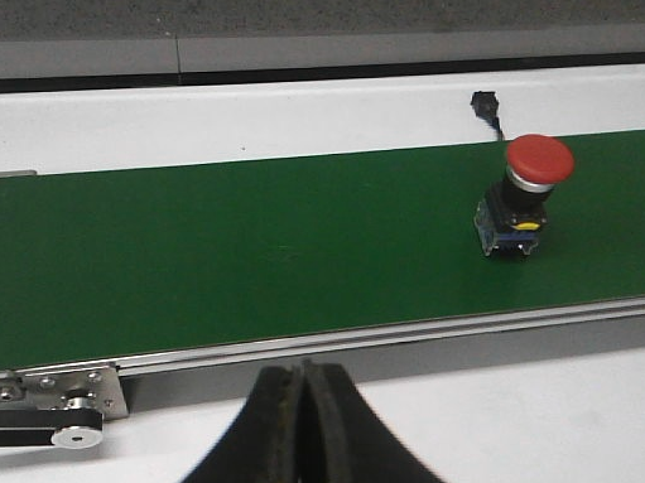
- width across the red button at (540, 159): 3 cm
- range the red button at (540, 159) to the green conveyor belt at (80, 266): 27 cm
